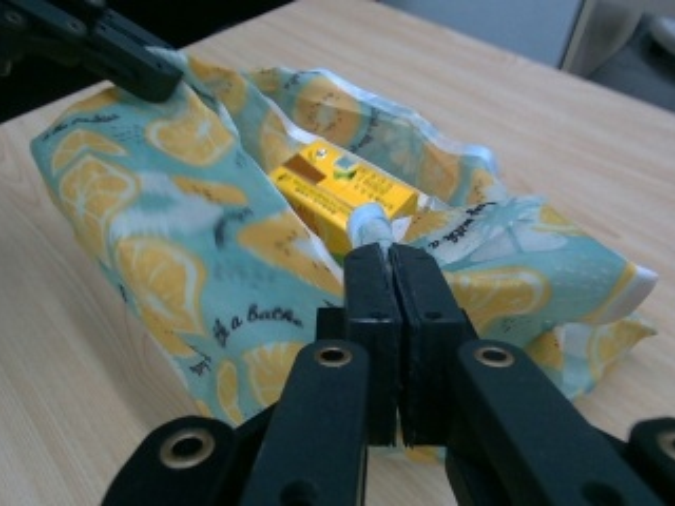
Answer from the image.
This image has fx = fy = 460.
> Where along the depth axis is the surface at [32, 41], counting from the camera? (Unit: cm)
19.0 cm.
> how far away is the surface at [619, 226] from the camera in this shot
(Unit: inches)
It's about 13.2 in away.
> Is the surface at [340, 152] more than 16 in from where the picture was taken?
No
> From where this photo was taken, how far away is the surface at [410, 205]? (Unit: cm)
Estimated at 20.8 cm.
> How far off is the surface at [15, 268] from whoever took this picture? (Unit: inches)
Approximately 12.8 in.
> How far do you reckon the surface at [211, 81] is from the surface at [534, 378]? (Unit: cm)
Close to 21.8 cm.
